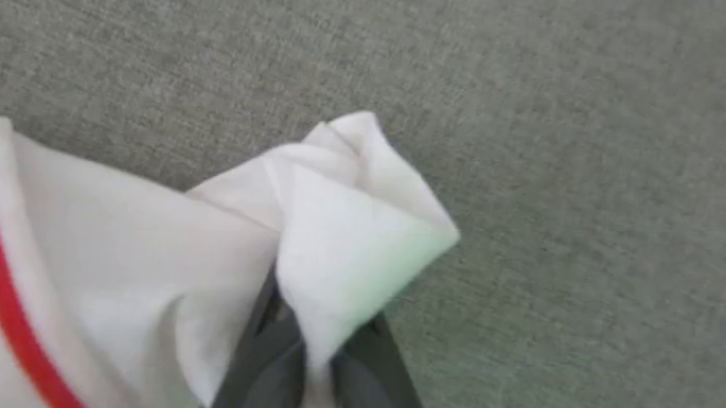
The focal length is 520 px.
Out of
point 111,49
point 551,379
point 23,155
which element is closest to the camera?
point 23,155

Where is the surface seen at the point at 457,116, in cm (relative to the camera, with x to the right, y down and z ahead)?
(2.2, -2.0, 12.3)

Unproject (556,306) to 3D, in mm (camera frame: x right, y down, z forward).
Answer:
(45, 24, 128)

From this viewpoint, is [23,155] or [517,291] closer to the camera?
[23,155]

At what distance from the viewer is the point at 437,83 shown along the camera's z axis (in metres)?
0.123

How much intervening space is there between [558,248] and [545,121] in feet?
0.099

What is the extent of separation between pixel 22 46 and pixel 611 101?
13.6cm

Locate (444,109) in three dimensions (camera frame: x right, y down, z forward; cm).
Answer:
(1.9, -2.2, 12.3)

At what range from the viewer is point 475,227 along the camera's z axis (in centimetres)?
12.4

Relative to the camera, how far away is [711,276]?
13.8 cm

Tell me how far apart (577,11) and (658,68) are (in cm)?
2.6

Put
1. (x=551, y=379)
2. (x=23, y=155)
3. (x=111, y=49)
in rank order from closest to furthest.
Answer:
(x=23, y=155) < (x=111, y=49) < (x=551, y=379)

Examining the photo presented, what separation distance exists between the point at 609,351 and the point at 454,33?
0.084 m

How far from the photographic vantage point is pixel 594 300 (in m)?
0.130

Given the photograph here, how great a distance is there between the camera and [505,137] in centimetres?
12.6

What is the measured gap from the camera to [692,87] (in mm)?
138

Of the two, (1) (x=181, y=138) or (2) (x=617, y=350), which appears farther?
(2) (x=617, y=350)

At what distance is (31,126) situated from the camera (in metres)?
0.103

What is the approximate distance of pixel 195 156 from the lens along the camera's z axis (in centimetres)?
11.0

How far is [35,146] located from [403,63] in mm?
78

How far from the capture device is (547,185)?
0.420 ft
